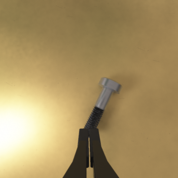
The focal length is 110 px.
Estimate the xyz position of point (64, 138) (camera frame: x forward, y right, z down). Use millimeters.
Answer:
(199, -43, 87)

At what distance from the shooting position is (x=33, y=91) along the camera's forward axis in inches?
8.37

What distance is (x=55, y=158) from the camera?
196 millimetres

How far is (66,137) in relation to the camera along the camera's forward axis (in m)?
0.199

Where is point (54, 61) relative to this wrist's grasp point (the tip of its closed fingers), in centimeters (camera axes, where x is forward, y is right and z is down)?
(9.7, -6.6, -9.9)

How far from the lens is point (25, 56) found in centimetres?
22.1

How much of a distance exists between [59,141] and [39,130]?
0.042 meters

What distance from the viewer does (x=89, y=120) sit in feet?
0.577

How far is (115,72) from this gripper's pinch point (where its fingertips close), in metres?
0.124

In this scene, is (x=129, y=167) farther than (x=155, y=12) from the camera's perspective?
No

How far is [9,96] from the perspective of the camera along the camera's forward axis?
0.706 feet

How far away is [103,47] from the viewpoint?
210 millimetres

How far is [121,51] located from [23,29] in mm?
201

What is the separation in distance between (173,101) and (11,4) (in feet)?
1.207

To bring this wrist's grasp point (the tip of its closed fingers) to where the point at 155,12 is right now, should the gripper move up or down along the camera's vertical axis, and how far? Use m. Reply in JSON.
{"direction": "up", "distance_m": 0.189}

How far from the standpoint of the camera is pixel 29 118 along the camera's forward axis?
20.8 centimetres

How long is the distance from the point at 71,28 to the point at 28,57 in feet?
0.337

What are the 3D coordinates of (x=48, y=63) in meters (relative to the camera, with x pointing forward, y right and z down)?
(0.216, -0.078, -0.050)

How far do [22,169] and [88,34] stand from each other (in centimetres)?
27.4

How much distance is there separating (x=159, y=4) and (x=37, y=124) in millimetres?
317

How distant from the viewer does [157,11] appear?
208 millimetres

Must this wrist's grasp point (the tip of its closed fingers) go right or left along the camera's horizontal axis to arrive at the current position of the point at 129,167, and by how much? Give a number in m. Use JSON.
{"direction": "right", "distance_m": 0.067}

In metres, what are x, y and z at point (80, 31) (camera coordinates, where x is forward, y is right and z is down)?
(0.217, -0.017, -0.111)
